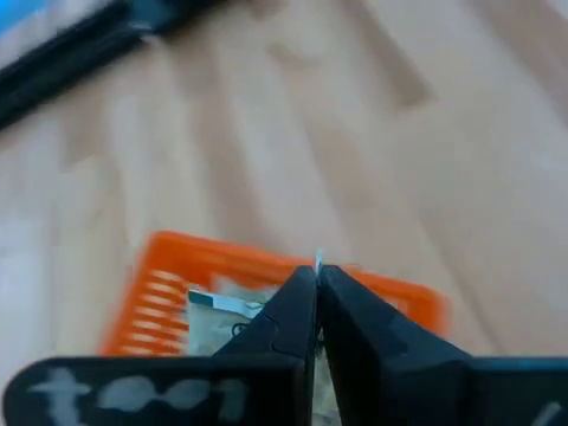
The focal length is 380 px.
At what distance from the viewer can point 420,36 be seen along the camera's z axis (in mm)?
269

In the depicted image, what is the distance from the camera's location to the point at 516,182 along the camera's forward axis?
20.6 cm

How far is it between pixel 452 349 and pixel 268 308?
3.5 centimetres

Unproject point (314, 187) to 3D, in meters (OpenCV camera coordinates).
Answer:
(0.020, -0.017, 0.252)

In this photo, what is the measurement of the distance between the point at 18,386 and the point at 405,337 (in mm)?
54

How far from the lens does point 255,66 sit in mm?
318

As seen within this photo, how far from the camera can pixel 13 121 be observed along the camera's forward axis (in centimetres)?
41.9

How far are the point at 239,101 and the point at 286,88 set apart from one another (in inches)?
1.60

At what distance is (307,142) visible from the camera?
10.53 inches

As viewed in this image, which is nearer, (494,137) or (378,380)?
(378,380)

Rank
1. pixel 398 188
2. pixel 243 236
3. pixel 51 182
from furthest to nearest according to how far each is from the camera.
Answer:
pixel 51 182
pixel 243 236
pixel 398 188

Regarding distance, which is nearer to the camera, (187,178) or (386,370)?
(386,370)

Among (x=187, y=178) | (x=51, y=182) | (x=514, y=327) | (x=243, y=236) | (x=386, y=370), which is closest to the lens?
(x=386, y=370)

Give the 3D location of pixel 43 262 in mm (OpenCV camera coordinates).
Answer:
(-200, 41, 316)

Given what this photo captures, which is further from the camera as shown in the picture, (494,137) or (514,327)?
(494,137)

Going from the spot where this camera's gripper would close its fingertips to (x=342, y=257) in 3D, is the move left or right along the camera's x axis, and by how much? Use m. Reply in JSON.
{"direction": "right", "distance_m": 0.024}

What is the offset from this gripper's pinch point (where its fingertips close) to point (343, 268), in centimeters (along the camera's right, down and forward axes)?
(2.2, 1.1, 10.4)

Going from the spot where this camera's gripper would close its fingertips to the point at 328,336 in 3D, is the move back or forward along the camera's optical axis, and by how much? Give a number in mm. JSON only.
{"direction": "back", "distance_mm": 19}

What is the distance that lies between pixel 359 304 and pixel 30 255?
34.0 centimetres

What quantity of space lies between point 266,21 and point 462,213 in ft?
0.779

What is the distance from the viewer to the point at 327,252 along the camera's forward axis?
0.755 feet

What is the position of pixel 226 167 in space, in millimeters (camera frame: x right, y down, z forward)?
(-42, -34, 285)

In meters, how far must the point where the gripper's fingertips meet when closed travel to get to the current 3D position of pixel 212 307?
0.098

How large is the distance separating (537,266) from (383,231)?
78 millimetres

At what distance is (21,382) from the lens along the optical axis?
0.114 ft

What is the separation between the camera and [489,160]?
8.53 inches

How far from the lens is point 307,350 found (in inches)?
2.39
